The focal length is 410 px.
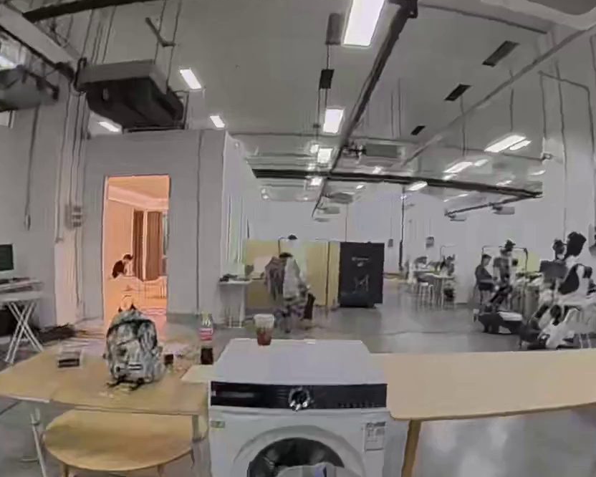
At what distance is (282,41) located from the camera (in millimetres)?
7299

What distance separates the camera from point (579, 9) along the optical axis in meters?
2.413

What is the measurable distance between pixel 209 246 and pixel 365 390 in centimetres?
522.7

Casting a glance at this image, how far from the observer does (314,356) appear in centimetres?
152.4

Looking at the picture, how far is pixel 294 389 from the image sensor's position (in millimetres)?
1208

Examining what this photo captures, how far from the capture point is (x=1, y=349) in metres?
4.090

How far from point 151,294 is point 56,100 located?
3.494 metres

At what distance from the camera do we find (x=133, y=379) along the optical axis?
4.602 ft

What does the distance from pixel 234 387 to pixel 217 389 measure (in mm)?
57

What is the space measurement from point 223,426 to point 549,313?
4.100 metres

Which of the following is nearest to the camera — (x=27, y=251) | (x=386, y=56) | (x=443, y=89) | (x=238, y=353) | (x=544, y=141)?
(x=238, y=353)

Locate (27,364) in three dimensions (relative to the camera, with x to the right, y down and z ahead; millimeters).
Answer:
(-1261, 536, 1558)

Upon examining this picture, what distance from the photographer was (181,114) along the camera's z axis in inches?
244.81

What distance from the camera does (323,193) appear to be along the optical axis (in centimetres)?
812.6

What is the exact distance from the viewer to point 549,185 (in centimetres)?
591.9

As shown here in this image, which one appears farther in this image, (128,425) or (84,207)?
(84,207)

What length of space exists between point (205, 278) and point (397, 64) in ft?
18.974

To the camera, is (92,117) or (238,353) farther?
(92,117)

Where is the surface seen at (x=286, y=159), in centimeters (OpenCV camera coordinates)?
(-24.1, -169.4, 862.0)

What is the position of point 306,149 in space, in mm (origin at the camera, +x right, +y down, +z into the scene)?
(166, -1908, 8591)

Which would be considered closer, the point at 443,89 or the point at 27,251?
the point at 27,251

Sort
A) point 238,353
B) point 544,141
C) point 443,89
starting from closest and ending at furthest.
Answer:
1. point 238,353
2. point 544,141
3. point 443,89

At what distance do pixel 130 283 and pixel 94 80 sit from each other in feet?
11.187
